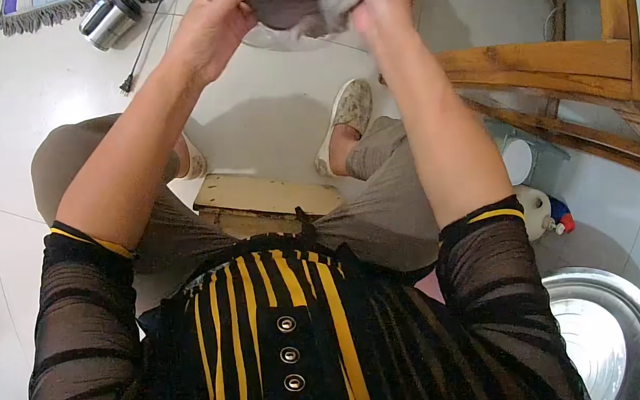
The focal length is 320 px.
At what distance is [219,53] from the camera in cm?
27.6

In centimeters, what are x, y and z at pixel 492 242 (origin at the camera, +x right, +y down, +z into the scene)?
(15.6, 3.9, 25.6)

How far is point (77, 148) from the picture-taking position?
289 mm

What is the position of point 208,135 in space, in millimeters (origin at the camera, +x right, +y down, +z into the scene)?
(-263, -155, 716)

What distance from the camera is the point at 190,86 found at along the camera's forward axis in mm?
263

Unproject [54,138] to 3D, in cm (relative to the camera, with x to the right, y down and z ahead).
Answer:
(-30.4, -7.0, 27.1)

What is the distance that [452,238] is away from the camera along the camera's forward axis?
31.7 centimetres

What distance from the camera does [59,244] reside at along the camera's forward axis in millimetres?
219

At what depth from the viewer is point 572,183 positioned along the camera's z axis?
0.827m

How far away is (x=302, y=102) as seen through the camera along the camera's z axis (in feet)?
2.364

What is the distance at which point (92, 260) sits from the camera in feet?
0.755

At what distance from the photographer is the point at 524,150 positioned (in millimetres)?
763
